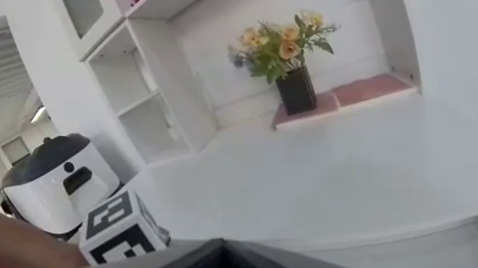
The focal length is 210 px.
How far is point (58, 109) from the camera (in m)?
1.27
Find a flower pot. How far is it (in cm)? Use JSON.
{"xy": [294, 88], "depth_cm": 57.0}
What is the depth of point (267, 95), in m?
0.78
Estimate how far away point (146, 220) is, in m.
0.17
